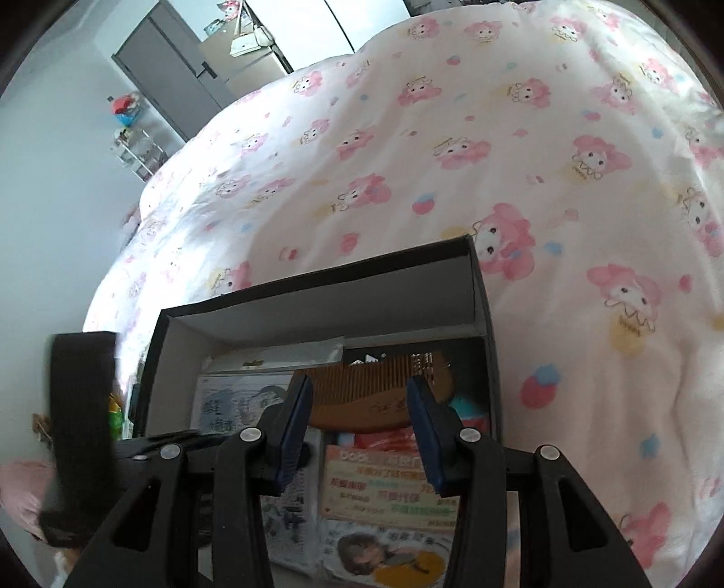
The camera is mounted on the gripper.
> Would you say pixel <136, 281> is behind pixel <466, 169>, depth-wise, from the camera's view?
yes
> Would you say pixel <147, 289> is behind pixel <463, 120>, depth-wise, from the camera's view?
yes
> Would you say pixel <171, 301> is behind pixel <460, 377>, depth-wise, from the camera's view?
yes
